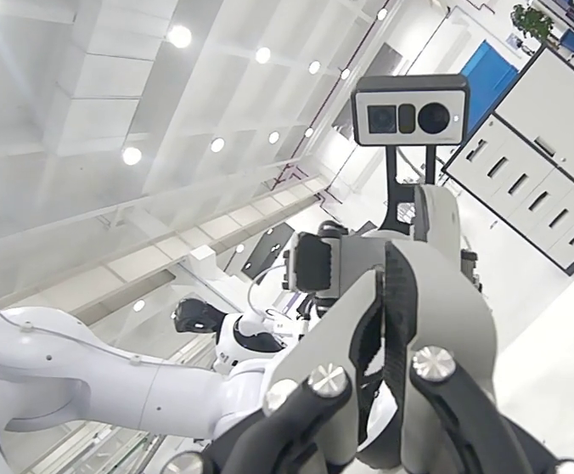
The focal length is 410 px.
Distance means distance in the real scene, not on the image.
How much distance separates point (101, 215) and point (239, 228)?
187.3 cm

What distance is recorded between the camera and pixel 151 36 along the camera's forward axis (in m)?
3.549

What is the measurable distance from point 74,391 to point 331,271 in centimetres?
45.8

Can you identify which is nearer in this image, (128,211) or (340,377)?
(340,377)

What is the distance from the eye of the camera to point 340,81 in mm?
6175

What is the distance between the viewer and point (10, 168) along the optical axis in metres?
3.473

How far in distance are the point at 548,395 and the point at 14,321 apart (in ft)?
2.018

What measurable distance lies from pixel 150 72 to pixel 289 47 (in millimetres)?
1986

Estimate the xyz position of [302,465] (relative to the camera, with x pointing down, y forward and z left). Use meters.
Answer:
(0.045, 0.077, -0.003)

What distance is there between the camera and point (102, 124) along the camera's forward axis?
3736 mm

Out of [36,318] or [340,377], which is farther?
[36,318]

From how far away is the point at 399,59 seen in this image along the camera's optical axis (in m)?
5.919

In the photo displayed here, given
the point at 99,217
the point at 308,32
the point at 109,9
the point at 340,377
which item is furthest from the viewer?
the point at 308,32

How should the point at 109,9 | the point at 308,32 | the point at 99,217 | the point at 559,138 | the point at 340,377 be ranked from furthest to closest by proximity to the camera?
the point at 308,32, the point at 99,217, the point at 109,9, the point at 559,138, the point at 340,377

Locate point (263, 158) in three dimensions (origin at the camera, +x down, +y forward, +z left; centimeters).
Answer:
(-115.4, 618.5, 29.8)

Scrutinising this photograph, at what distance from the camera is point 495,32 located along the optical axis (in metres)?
5.388

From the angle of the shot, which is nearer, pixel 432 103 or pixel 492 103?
pixel 432 103

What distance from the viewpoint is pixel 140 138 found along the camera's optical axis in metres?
4.297

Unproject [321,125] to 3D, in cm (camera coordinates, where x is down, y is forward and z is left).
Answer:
(-169.6, 627.5, -55.6)

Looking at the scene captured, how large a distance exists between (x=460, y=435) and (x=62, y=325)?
0.577 metres

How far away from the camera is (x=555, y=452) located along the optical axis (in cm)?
29.8

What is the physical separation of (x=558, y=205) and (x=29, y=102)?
3.699m

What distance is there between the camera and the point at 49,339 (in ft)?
1.714
